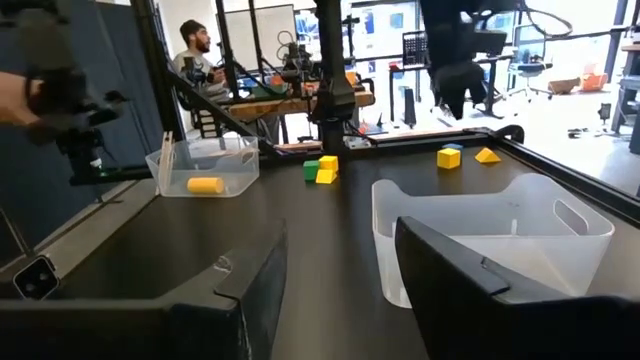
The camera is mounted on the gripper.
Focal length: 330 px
Report the depth difference of pixel (241, 32) with respect to pixel (462, 248).
Options: 97.8 inches | 170.3 inches
Answer: 97.8 inches
Identify the one closer to the camera: pixel (415, 253) or pixel (47, 286).
Options: pixel (47, 286) | pixel (415, 253)
Answer: pixel (415, 253)
quick q: pixel (166, 158) under 10 inches from the cam?
Options: Yes | No
Answer: No
Give me the range from the camera to pixel (557, 126).
Options: 18.2 inches | 68.5 inches | 132.7 inches | 35.4 inches
Answer: 132.7 inches
what's the real distance pixel (241, 32) to pixel (462, 248)
Options: 111.2 inches | 174.0 inches | 71.0 inches
Answer: 111.2 inches
Where along the depth axis is pixel (273, 256), counting from the camera?
Options: 3.1 inches | 4.9 inches | 7.7 inches
Answer: 3.1 inches
How far apart, point to point, are pixel (166, 158) and pixel (415, 253)?
Options: 26.7 inches | 44.9 inches | 15.9 inches | 75.5 inches
Answer: 26.7 inches
